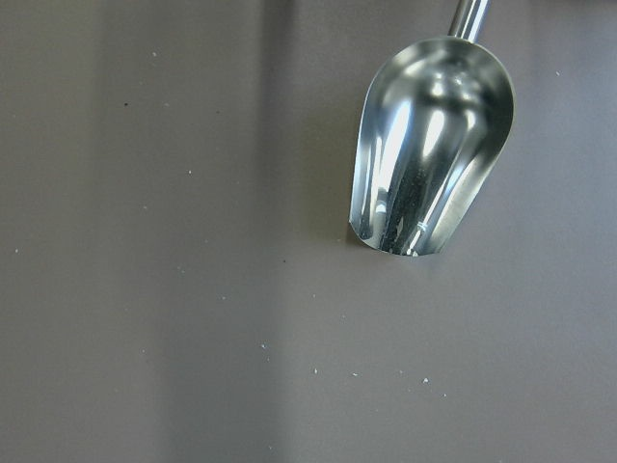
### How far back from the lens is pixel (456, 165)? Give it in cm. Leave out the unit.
30.0

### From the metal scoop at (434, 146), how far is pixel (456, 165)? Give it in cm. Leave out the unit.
2.0

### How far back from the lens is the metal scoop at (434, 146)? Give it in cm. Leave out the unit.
30.3

